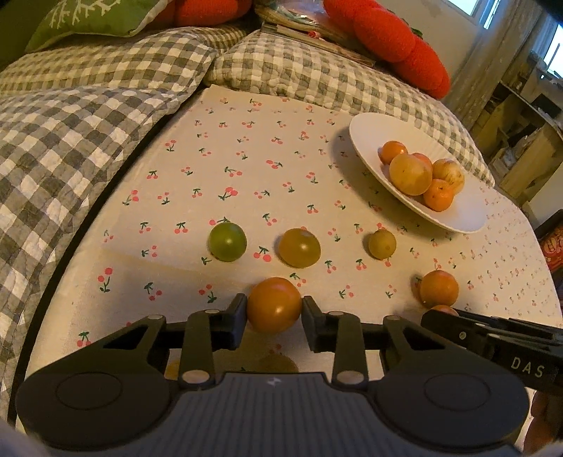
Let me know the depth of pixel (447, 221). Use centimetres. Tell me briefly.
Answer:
The depth is 24.1 cm.
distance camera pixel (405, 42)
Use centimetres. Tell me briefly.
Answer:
Around 34.9 cm.
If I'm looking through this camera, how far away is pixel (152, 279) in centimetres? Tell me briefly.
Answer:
Its depth is about 16.9 cm.
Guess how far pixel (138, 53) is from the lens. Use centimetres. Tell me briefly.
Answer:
About 25.5 cm from the camera.
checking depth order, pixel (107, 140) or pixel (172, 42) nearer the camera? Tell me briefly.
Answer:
The closer one is pixel (107, 140).
